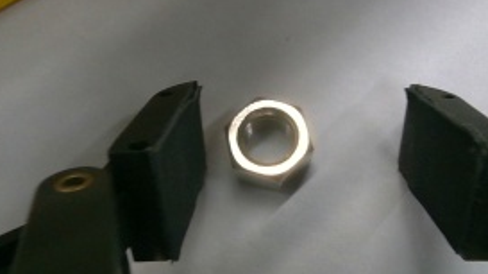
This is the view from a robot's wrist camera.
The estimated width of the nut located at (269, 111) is 0.02 metres.
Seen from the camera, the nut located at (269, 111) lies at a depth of 0.10 metres.
